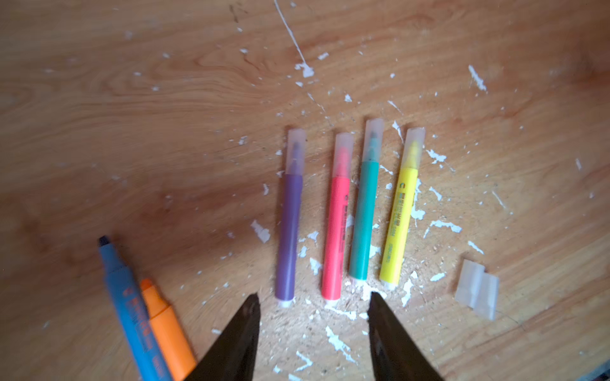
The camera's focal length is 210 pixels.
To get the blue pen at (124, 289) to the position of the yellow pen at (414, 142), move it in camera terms 9 in right, 4 in up and 2 in forward.
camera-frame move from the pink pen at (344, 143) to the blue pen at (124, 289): 7 in left, 4 in down and 1 in back
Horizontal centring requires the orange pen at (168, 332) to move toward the right.
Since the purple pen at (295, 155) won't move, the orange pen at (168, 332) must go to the right in the image to meet it.
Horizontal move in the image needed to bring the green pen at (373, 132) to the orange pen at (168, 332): left.
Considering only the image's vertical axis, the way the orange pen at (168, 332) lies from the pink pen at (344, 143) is down.
